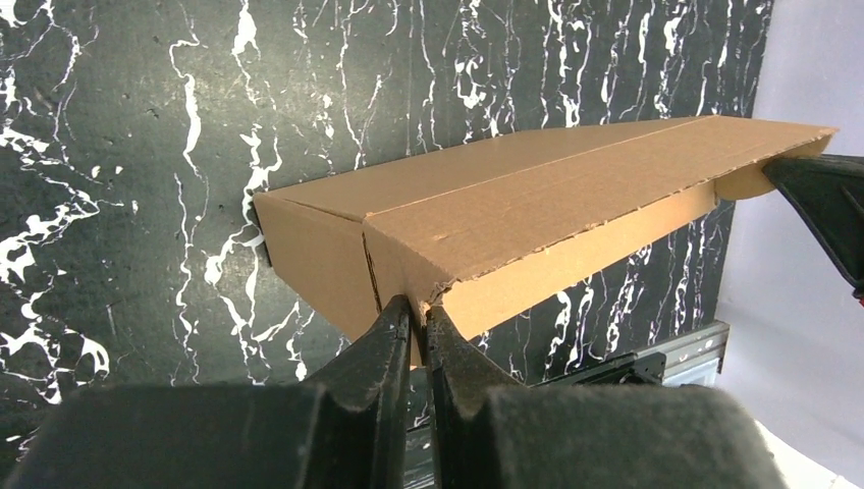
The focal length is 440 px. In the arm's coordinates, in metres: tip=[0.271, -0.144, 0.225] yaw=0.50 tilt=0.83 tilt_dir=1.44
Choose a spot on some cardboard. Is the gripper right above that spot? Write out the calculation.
Cardboard: pixel (469, 226)
Going straight down, the gripper lands at: (302, 236)
Offset right in the image ≈ 0.016 m
Offset up in the image ≈ 0.024 m
Image right, in the arm's axes = (cos(yaw), sin(yaw)) = (cos(0.50), sin(0.50)) = (0.878, 0.479)
Image up, in the arm's axes = (-sin(yaw), cos(yaw)) = (-0.479, 0.878)
Move = offset right × image right + offset up × image up = 0.016 × (0.878, 0.479) + 0.024 × (-0.479, 0.878) = (0.003, 0.029) m
Goal = tip + move = (0.271, -0.144) + (0.003, 0.029) = (0.274, -0.115) m
Length of the move = √(0.003² + 0.029²) = 0.029 m
Lined up (within 0.02 m)? 0.029 ≥ 0.02, so no
